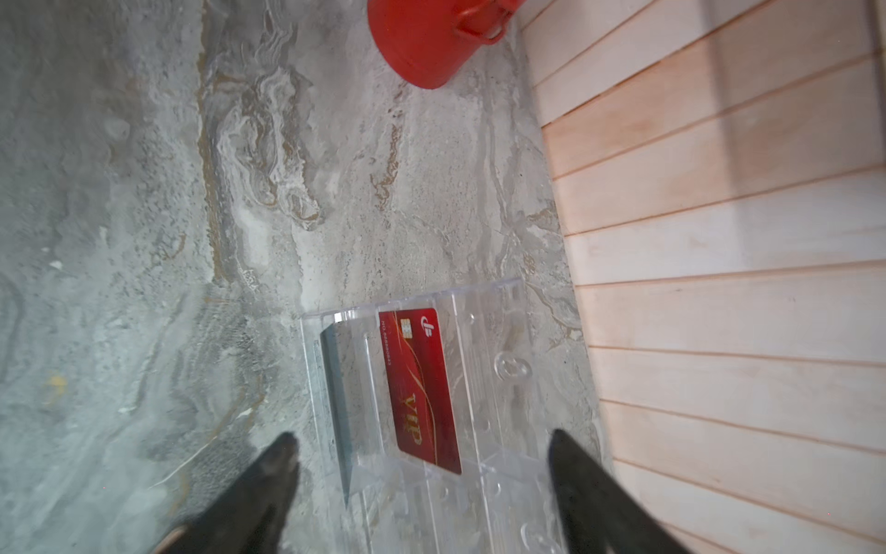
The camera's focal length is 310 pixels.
- gripper advance to level with the red card seen at (421, 383) (cm): 7.1
- the red card seen at (421, 383) left/right from fingers (cm; count left as positive): 0.3
